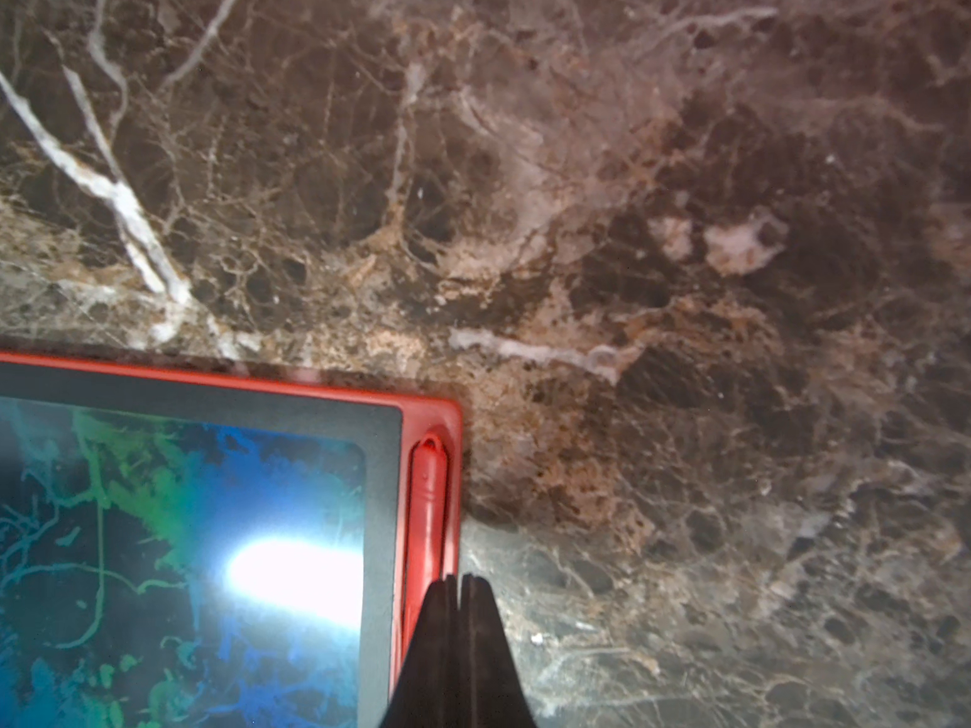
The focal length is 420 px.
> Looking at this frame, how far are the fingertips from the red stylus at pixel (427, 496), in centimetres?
Around 2.3 cm, I'd say.
